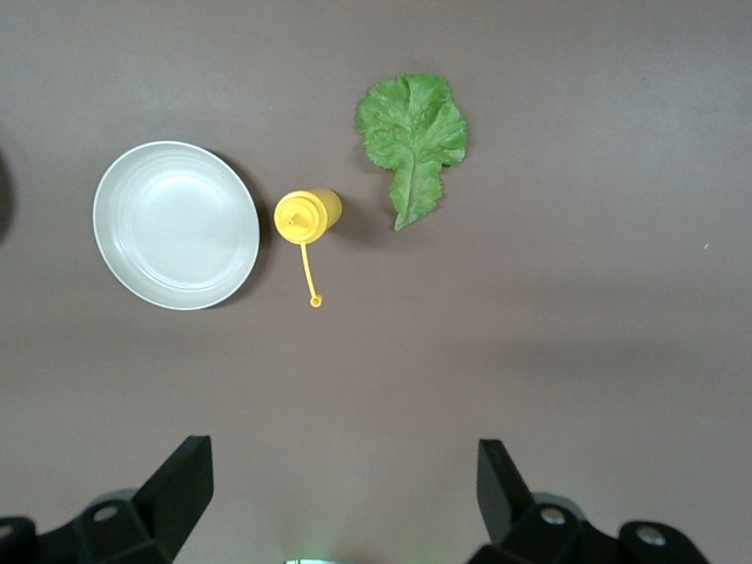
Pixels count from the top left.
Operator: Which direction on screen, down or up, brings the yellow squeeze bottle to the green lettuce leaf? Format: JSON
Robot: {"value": "up"}
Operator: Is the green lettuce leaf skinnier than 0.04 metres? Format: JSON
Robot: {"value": false}
